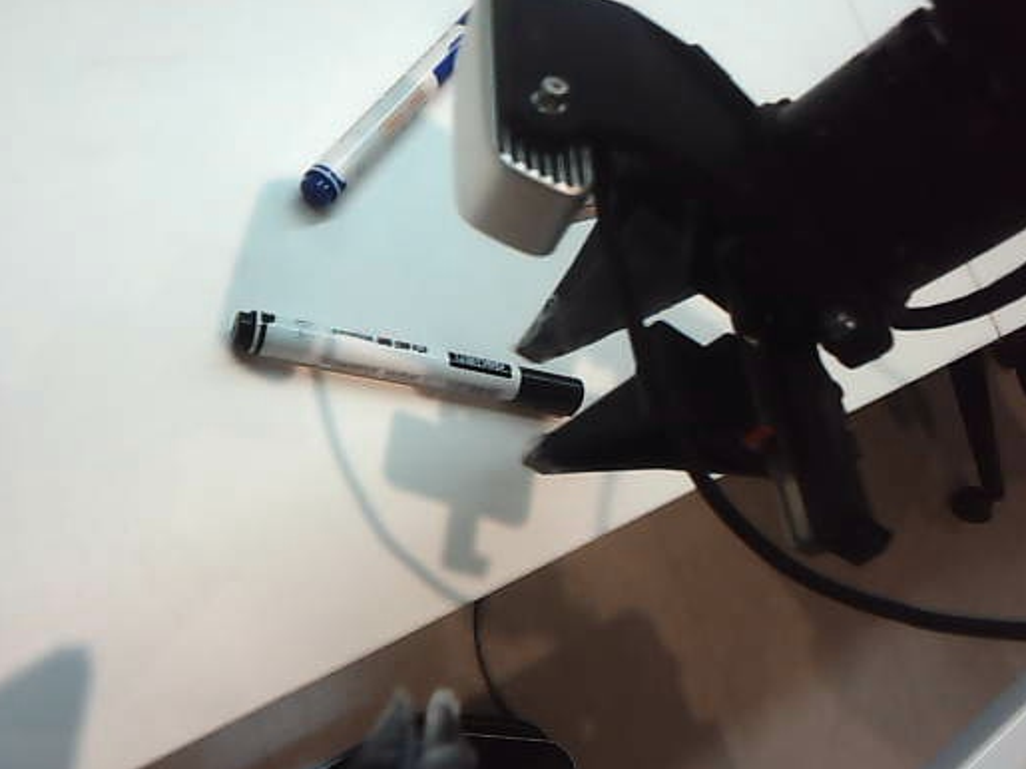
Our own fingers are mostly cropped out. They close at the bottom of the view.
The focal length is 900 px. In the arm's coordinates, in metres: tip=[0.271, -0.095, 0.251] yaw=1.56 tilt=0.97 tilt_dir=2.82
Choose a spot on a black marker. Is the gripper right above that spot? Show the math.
Black marker: at (401, 361)
Spot straight below the gripper: (165, 742)
Error right in the image ≈ 0.061 m
Error up in the image ≈ 0.138 m
Image right, in the arm's axes = (cos(yaw), sin(yaw)) = (cos(1.56), sin(1.56)) = (0.011, 1.000)
Image up, in the arm's axes = (-sin(yaw), cos(yaw)) = (-1.000, 0.011)
Move = error right * image right + error up * image up = 0.061 * (0.011, 1.000) + 0.138 * (-1.000, 0.011) = (-0.137, 0.063) m
New position = tip + move = (0.271, -0.095) + (-0.137, 0.063) = (0.134, -0.032) m
Distance to move = sqrt((-0.137)^2 + 0.063^2) = 0.151 m
Lined up (within 0.02 m)? 0.151 >= 0.02, so no
